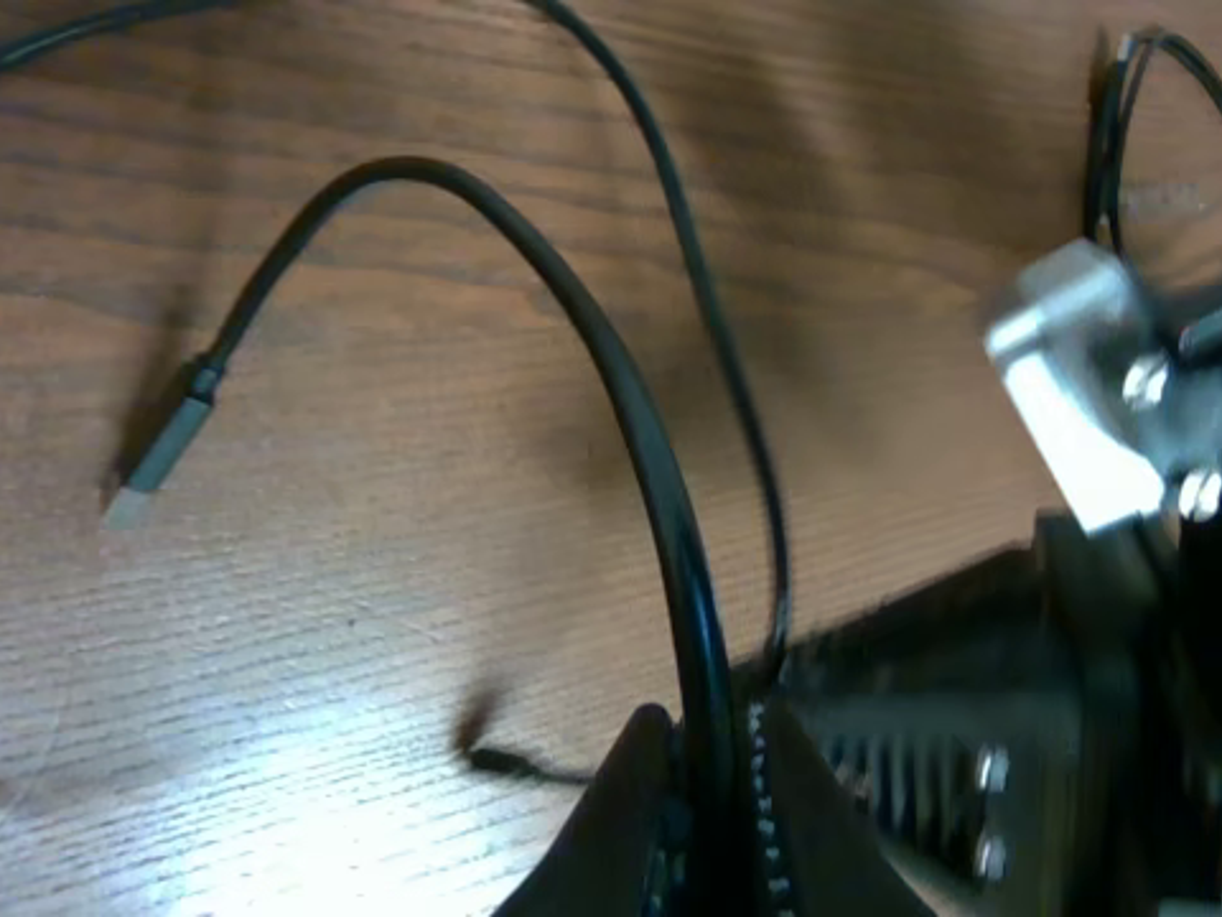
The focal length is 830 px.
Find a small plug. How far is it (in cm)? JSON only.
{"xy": [197, 380], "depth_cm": 20.1}
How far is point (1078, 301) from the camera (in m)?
0.128
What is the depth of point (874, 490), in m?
0.329
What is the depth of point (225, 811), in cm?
21.0
